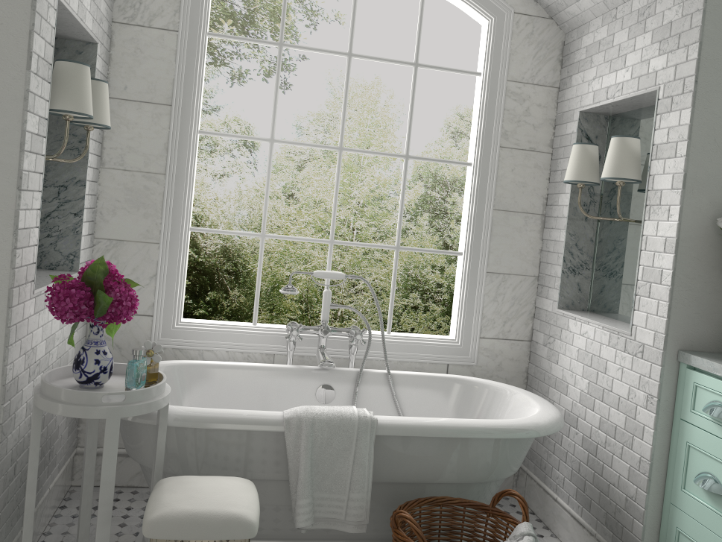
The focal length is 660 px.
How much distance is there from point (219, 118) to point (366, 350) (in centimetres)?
574

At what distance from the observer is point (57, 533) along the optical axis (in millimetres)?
3058

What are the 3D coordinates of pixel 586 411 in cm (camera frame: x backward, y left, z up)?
(-329, -111, -70)

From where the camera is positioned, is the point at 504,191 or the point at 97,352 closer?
the point at 97,352

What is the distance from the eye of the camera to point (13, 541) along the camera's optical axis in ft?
8.41

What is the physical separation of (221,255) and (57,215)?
5448 mm

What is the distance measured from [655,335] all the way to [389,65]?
22.0ft

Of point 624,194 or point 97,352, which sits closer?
point 97,352

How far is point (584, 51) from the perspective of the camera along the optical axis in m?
3.55

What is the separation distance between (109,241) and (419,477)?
1968mm

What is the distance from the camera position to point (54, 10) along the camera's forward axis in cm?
239

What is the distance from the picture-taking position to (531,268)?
389cm

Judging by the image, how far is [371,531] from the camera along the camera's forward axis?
114 inches

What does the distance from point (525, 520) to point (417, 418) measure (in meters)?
0.56

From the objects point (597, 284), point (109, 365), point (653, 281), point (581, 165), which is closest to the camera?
point (109, 365)

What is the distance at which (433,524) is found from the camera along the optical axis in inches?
105

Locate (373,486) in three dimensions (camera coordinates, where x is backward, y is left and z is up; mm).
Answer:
(-2798, -53, -898)

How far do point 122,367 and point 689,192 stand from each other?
2371mm

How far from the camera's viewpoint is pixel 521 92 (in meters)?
3.77

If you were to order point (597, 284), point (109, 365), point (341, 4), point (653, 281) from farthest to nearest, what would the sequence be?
1. point (341, 4)
2. point (597, 284)
3. point (653, 281)
4. point (109, 365)

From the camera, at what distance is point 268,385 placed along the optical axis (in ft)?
11.1

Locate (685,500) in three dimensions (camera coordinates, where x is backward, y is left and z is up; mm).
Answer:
(-2654, -1293, -912)

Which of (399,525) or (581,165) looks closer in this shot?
(399,525)
